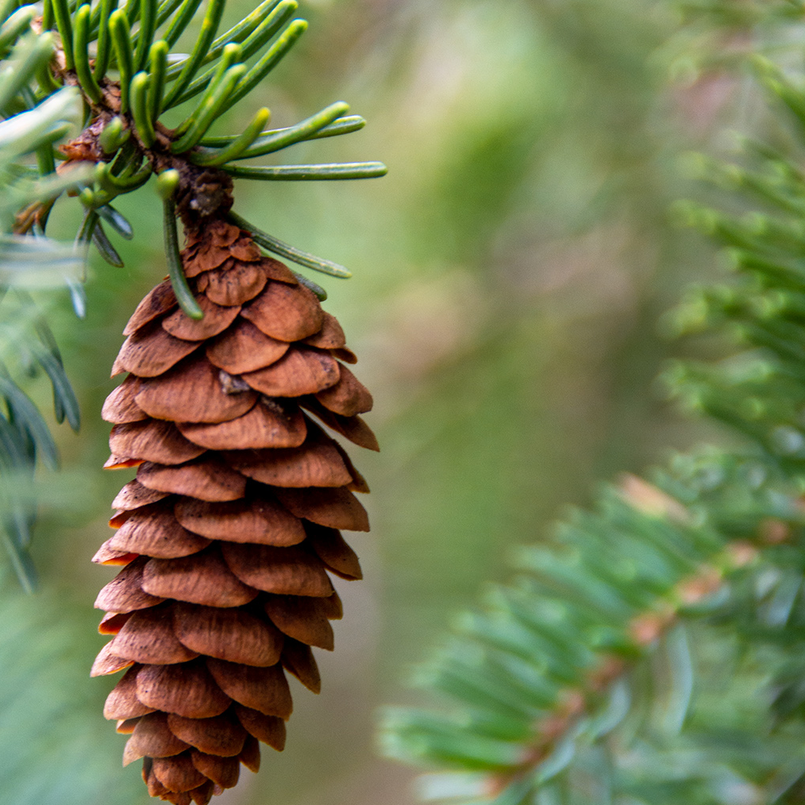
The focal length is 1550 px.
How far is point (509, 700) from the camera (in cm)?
19.5
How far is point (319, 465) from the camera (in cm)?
14.2
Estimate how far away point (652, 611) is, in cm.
19.6
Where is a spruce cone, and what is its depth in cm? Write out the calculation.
Location: (227, 514)
Edges: (197, 803), (252, 244)
Size in pixels = sqrt((252 - 197)^2 + (803 - 244)^2) = 562 px
Physical size: about 5.2 cm
Distance from the camera = focal length * physical size / size in pixels = 1550 * 5.2 / 562 = 14.3 cm
